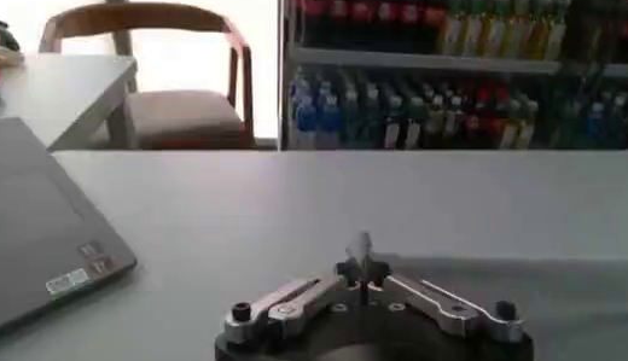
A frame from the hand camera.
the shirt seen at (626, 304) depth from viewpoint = 32 cm
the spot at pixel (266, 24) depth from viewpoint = 166 cm
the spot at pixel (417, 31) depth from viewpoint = 117 cm
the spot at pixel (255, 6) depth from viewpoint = 162 cm
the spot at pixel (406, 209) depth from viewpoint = 42 cm
